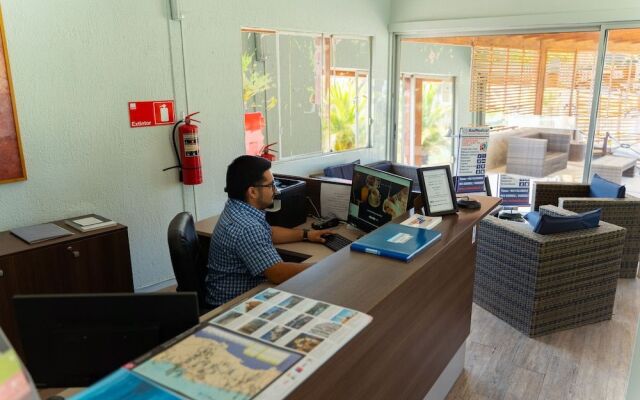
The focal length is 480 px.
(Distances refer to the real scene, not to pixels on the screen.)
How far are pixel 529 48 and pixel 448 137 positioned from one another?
1.51 meters

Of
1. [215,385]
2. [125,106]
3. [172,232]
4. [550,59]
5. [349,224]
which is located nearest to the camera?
[215,385]

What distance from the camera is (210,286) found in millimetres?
2408

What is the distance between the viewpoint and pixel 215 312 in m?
1.56

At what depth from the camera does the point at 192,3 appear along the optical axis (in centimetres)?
394

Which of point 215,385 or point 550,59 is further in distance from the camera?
point 550,59

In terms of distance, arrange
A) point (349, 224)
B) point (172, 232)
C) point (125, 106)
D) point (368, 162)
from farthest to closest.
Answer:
point (368, 162) → point (125, 106) → point (349, 224) → point (172, 232)

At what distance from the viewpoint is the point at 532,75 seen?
5.62 m

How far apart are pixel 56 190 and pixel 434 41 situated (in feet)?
16.0

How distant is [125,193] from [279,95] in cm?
199

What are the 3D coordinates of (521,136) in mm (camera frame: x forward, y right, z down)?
(5812, 2424, -764)

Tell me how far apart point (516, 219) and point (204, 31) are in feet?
11.4

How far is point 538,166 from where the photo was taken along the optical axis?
5.73 metres

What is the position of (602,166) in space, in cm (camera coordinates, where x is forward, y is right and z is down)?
(523, 306, -36)

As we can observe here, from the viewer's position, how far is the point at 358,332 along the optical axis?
4.35 feet

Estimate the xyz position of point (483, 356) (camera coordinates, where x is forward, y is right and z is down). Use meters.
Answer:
(3.14, 1.06, 1.02)

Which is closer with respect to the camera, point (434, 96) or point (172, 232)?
point (172, 232)

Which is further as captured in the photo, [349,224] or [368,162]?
[368,162]

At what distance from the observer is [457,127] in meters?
6.42

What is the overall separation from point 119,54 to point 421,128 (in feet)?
14.4

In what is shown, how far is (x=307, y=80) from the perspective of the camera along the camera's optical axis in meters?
5.42

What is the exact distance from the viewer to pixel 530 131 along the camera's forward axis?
5.74 meters

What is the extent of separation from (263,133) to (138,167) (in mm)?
1467
